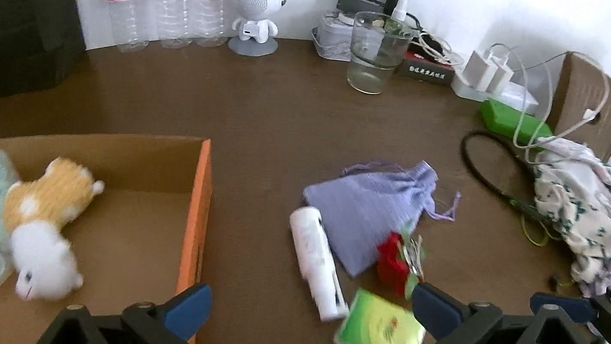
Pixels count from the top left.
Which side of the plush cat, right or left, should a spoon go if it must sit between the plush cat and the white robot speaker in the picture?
right
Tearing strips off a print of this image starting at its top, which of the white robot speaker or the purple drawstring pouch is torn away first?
the white robot speaker
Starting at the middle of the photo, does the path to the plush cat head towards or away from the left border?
towards
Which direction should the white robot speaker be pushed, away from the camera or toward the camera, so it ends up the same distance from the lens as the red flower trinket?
toward the camera
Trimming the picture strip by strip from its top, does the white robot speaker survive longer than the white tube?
no
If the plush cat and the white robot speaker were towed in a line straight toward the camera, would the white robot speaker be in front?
no
